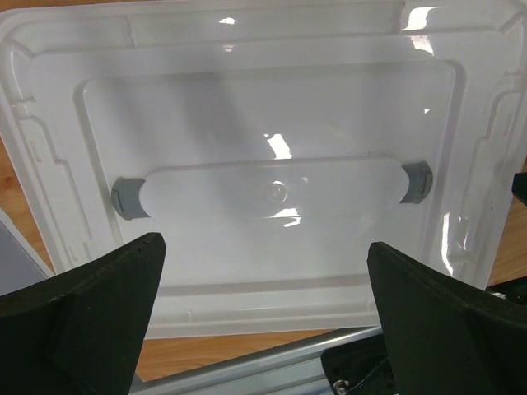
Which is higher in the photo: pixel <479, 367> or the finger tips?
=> The finger tips.
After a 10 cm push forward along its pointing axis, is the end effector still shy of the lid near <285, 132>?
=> No.
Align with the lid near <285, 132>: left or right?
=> right
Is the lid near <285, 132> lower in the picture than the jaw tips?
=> No.
